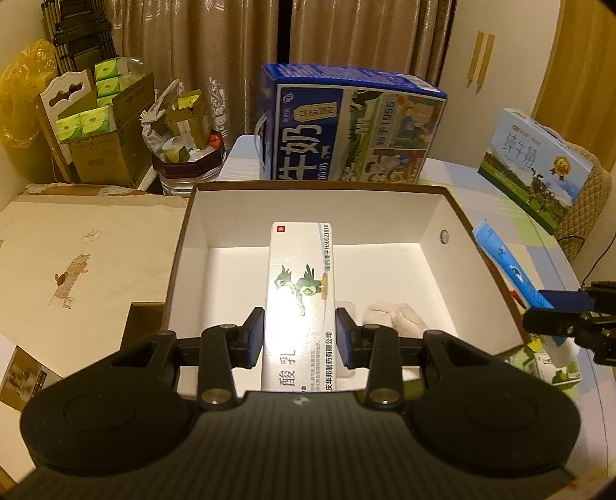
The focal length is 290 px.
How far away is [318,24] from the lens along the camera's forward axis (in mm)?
1103

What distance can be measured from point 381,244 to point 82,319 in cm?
72.5

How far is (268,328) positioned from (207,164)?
39.76 inches

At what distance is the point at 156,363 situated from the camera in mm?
74

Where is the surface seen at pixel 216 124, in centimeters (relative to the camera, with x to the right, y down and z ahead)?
(-49.6, -69.6, 152.7)

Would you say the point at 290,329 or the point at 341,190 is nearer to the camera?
the point at 290,329

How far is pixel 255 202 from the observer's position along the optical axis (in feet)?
1.158

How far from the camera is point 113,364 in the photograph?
67mm

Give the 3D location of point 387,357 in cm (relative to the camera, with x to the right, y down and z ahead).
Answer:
(2.7, 3.5, 8.2)

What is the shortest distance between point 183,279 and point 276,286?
150 millimetres

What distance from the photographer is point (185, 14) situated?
105.4 centimetres

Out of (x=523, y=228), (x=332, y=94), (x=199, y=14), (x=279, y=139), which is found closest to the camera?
(x=332, y=94)

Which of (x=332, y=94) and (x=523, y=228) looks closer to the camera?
(x=332, y=94)

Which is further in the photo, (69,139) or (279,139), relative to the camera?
(69,139)

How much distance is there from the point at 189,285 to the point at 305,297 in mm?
184

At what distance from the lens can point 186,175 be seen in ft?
3.313

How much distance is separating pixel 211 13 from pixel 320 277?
5.150ft

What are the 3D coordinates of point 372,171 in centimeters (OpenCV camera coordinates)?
(11.8, -11.9, 45.4)

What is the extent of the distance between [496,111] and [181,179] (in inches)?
46.30

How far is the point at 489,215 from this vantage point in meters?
0.531

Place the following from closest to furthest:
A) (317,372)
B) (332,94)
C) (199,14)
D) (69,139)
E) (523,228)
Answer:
(317,372) → (332,94) → (523,228) → (69,139) → (199,14)

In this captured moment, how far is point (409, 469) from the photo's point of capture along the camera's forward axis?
0.036 meters

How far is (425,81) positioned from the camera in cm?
39.6
